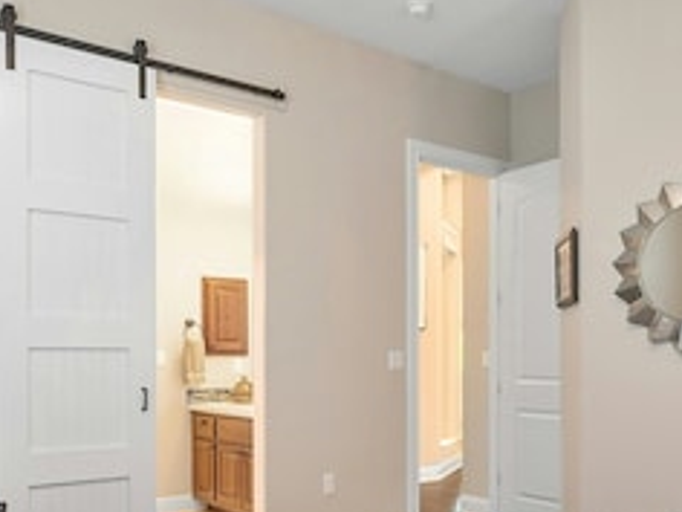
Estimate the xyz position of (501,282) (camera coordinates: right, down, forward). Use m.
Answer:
(1.02, 0.19, 5.29)

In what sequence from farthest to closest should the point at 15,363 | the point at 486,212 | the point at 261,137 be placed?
1. the point at 486,212
2. the point at 261,137
3. the point at 15,363

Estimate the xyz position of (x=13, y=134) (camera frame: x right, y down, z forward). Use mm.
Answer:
(-1328, -473, 3335)

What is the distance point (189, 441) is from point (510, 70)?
3281 mm

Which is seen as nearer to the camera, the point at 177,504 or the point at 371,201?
the point at 371,201

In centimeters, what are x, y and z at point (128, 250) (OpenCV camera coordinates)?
(-95, -1, 361)

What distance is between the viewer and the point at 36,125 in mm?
3410

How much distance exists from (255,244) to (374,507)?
161cm

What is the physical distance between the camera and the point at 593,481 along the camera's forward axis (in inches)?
137

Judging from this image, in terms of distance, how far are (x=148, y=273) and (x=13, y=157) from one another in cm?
73

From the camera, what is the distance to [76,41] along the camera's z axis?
3566 mm

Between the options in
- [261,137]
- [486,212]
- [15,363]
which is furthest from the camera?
[486,212]

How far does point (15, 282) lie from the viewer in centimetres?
327

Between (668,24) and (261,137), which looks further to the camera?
(261,137)

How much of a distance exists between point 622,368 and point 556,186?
1783 millimetres

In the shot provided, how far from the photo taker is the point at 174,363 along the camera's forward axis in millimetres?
5854

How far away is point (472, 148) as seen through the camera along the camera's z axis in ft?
17.0

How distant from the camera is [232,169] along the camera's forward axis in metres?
6.03

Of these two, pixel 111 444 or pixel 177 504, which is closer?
pixel 111 444

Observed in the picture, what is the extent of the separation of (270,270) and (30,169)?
4.17 feet

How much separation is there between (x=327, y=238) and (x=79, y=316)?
147 cm

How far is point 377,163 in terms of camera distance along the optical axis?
467 centimetres

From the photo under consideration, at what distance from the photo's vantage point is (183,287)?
596 cm
